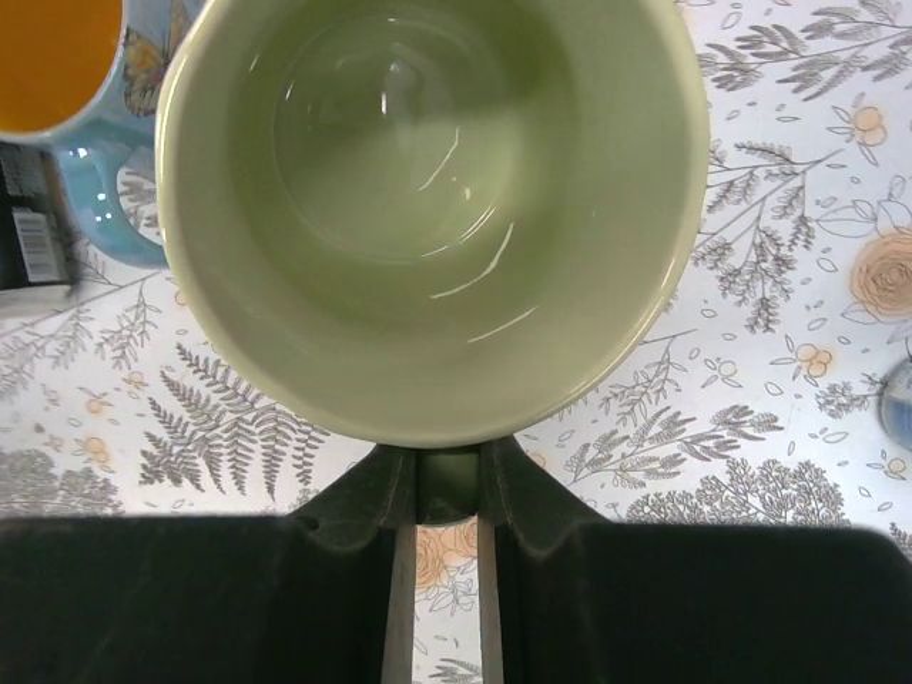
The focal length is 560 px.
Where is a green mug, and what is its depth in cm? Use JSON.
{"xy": [429, 203], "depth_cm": 15.1}
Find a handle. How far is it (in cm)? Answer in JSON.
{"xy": [87, 167], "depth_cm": 18.8}
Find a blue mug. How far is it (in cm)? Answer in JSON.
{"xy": [80, 100], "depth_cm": 18.3}
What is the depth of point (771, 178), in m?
0.255
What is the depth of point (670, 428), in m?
0.281
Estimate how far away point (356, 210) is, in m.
0.147
